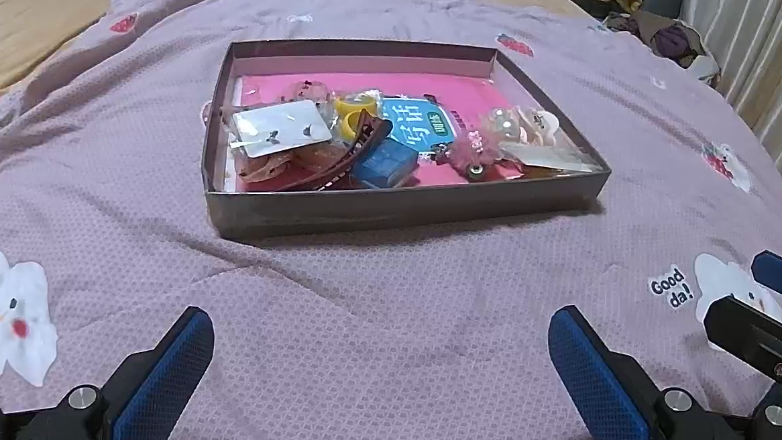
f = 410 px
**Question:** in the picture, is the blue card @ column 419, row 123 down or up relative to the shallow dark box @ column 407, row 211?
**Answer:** Up

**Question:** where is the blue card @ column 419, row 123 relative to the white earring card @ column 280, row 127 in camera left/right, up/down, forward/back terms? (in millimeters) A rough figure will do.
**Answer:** Right: 105 millimeters / up: 18 millimeters / forward: 87 millimeters

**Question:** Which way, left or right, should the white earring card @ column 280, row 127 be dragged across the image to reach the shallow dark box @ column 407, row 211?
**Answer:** Right

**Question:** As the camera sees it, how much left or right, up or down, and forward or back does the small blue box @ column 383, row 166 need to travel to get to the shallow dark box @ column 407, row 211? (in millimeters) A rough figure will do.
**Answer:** Right: 15 millimeters / down: 30 millimeters / back: 16 millimeters

